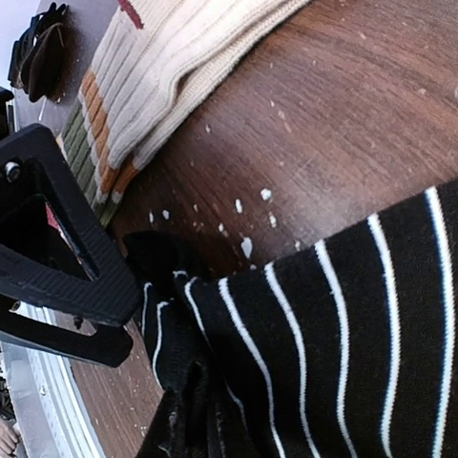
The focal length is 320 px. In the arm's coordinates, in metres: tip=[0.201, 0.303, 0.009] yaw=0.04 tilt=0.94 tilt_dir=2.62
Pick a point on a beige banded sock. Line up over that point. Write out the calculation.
Beige banded sock: at (132, 104)
Going straight down, the gripper lands at: (213, 394)
Error right in the image ≈ -0.033 m
Error up in the image ≈ 0.104 m
Image right, in the arm's axes = (cos(yaw), sin(yaw)) = (cos(0.04), sin(0.04)) = (0.999, 0.040)
Image up, in the arm's axes = (-sin(yaw), cos(yaw)) = (-0.040, 0.999)
Move = error right × image right + error up × image up = -0.033 × (0.999, 0.040) + 0.104 × (-0.040, 0.999) = (-0.037, 0.103) m
Goal = tip + move = (0.201, 0.303) + (-0.037, 0.103) = (0.164, 0.406) m
Distance to move = √((-0.037)² + 0.103²) = 0.109 m
Already lined up (within 0.02 m)? 0.109 ≥ 0.02, so no
